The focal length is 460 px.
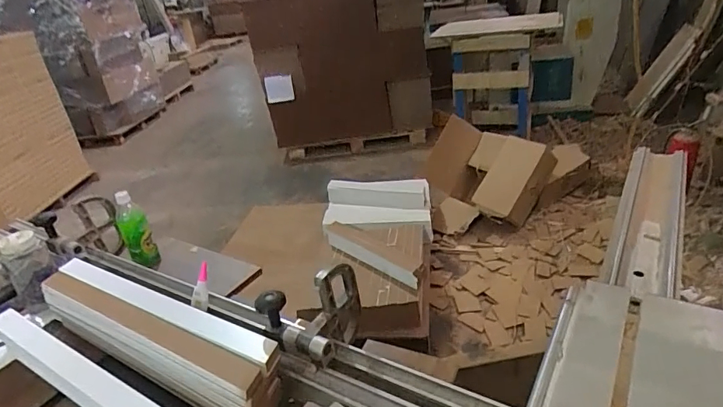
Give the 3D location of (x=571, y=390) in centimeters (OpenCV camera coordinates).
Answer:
(31.7, 28.2, 69.1)

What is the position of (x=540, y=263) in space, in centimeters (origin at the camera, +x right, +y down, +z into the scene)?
(84.7, 28.5, 216.5)

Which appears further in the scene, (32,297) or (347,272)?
(32,297)

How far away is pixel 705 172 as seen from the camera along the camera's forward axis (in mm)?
2204

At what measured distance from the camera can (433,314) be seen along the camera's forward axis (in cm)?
207.9

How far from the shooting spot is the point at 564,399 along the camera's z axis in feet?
2.225

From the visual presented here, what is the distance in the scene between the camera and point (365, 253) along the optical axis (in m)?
2.031

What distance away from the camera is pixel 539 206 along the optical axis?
238.4 cm

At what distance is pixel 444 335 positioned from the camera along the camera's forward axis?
198.4cm

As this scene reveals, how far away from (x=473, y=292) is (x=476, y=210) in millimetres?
499

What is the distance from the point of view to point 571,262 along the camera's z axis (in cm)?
211.4

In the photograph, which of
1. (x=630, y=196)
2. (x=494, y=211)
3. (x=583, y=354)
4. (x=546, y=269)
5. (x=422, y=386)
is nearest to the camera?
(x=422, y=386)

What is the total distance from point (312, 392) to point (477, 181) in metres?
2.028

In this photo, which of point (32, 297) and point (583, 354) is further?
point (32, 297)

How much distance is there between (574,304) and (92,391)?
82.2cm

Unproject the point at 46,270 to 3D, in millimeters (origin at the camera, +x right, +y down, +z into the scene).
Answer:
(-705, 150, 1024)

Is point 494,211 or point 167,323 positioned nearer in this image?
point 167,323

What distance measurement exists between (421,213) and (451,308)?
502 millimetres

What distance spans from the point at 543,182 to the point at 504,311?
2.428 feet

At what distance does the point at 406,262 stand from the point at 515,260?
64.6 centimetres

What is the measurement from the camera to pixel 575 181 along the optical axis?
2425 millimetres

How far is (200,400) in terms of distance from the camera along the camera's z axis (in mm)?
721

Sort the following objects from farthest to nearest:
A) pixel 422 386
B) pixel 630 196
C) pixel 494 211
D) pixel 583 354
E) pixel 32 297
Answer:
pixel 494 211
pixel 630 196
pixel 32 297
pixel 583 354
pixel 422 386
